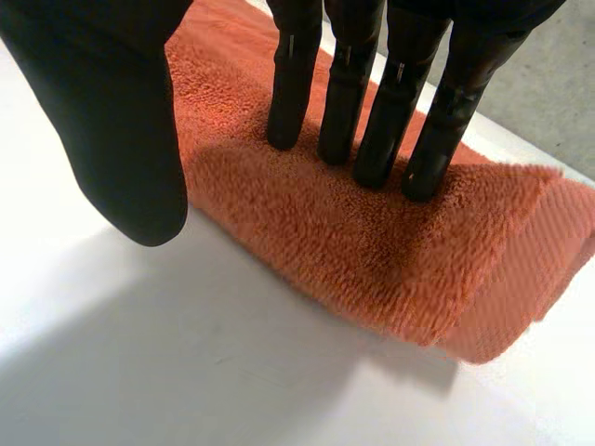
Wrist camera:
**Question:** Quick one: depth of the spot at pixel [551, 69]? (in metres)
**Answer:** 0.515 metres

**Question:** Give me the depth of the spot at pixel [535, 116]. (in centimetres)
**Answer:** 54.5 centimetres

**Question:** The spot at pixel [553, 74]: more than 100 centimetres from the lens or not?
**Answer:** nope

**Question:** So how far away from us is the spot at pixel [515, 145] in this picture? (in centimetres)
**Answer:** 52.4 centimetres

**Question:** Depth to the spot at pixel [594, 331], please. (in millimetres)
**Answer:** 206 millimetres

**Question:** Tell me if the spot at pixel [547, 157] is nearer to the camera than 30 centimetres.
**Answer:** nope

